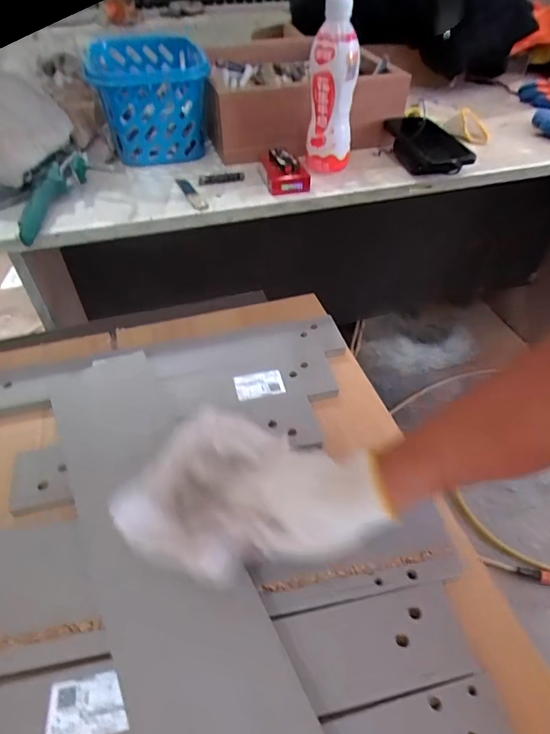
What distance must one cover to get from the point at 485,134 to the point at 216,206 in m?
0.52

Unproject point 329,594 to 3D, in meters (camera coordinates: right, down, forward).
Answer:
(0.048, 0.201, 0.392)

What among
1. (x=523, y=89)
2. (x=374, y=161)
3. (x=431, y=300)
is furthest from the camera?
(x=431, y=300)

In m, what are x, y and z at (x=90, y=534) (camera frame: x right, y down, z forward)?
(-0.176, 0.159, 0.423)

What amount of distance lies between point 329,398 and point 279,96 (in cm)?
45.1

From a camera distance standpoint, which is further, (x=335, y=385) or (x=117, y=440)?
(x=335, y=385)

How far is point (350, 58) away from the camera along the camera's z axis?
1.851 feet

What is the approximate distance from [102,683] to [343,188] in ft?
2.04

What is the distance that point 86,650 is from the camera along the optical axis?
363 mm

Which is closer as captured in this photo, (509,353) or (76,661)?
(76,661)

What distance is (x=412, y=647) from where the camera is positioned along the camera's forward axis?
367 millimetres

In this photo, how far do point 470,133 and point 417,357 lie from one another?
912mm

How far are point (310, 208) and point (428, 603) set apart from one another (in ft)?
1.62

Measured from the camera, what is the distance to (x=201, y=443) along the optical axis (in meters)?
0.46

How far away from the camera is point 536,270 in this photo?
1393mm

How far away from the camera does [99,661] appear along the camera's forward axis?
1.163 ft

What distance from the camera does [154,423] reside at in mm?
492

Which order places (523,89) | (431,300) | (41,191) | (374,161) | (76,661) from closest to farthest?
(76,661) < (41,191) < (374,161) < (523,89) < (431,300)

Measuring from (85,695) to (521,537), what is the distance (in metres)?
1.08

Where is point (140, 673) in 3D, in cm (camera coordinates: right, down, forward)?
(-10.9, 24.8, 36.0)

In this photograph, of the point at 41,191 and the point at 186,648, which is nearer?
the point at 186,648

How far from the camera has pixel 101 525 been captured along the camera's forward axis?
42.7 cm

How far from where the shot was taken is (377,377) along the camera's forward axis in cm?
143.3
